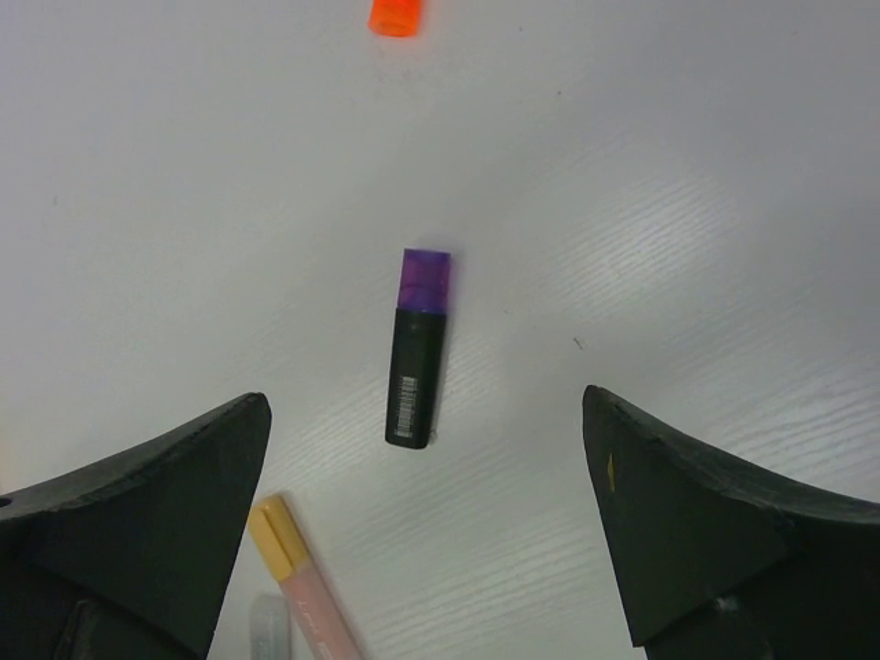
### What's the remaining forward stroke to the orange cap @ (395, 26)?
23.5 centimeters

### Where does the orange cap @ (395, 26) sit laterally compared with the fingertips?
1.9 centimeters to the left

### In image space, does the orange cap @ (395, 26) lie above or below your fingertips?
above

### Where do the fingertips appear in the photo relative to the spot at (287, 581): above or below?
above

